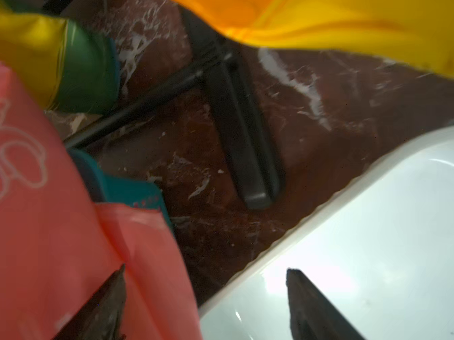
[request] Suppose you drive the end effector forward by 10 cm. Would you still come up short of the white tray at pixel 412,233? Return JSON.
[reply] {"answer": false}
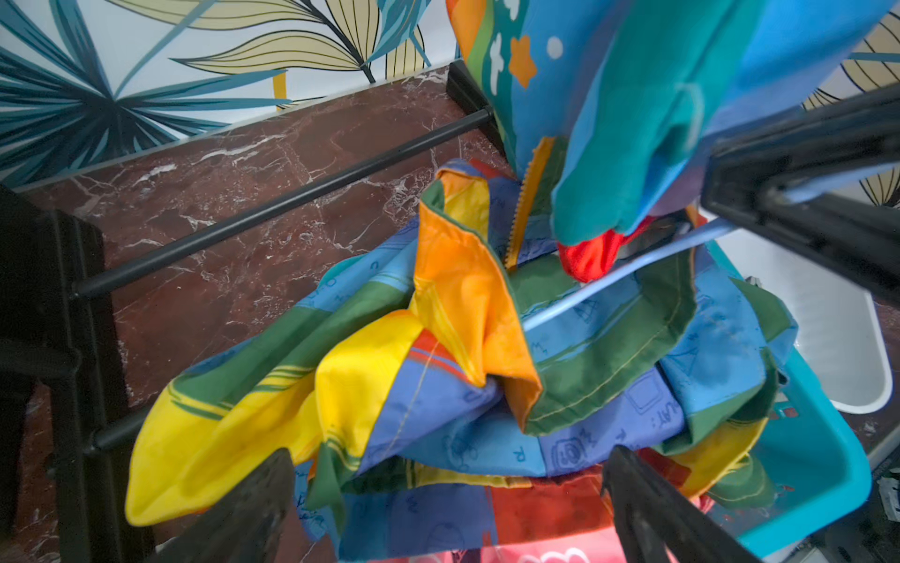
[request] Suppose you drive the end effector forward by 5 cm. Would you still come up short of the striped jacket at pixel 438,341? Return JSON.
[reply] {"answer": false}
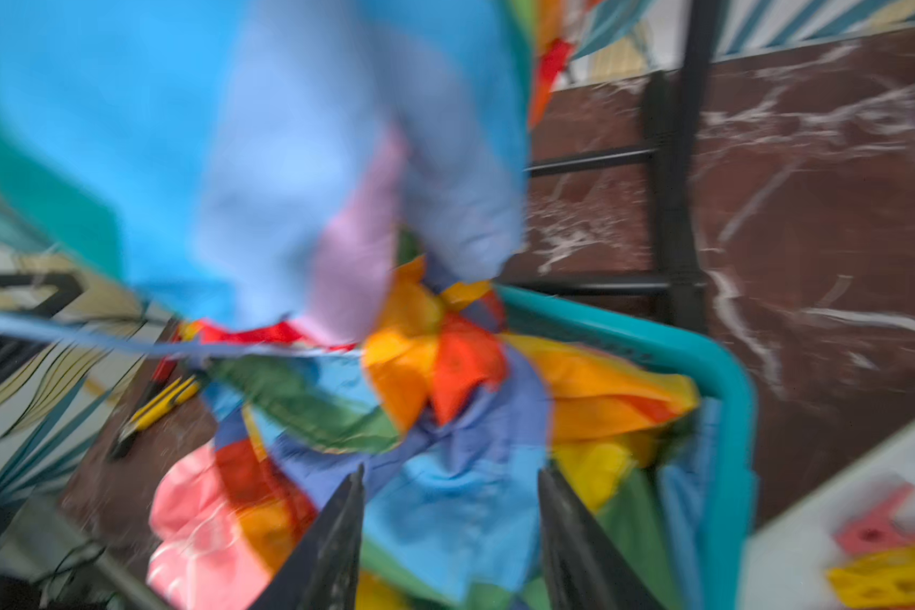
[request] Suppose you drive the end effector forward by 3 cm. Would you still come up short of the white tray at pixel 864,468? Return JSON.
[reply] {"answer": true}
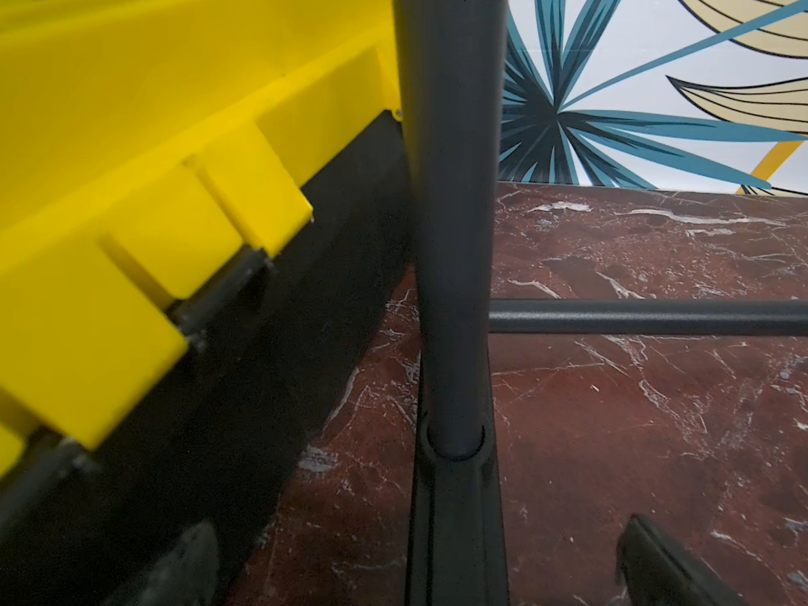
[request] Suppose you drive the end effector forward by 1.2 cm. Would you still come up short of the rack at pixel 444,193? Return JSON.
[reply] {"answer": true}
